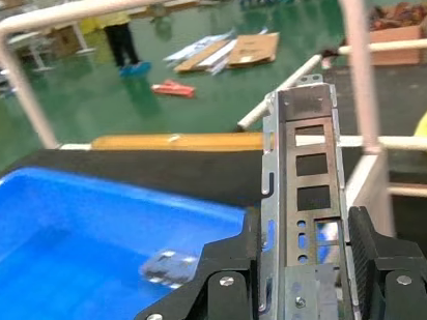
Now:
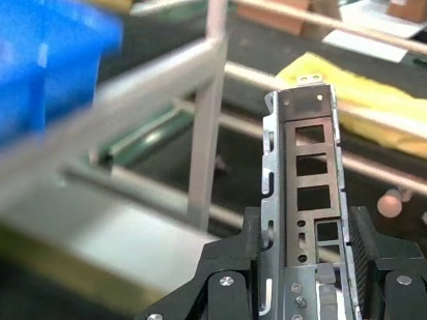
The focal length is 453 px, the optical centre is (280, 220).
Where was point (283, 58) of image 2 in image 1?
[413, 99]
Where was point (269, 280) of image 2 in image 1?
moved
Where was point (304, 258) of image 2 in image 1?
moved
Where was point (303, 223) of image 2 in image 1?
moved
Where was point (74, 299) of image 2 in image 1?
out of view
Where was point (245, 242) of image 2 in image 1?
on the gripper
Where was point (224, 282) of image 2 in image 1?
on the gripper
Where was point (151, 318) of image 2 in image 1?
on the gripper
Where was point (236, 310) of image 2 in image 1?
on the gripper
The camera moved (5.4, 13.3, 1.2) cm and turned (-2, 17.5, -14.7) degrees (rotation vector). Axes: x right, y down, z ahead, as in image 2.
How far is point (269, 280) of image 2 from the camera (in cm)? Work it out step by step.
In image 1: it moved, so can't triangulate
Depth ≈ 14.8 cm
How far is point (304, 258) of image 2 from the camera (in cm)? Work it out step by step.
In image 1: it moved, so can't triangulate
Depth ≈ 15.3 cm
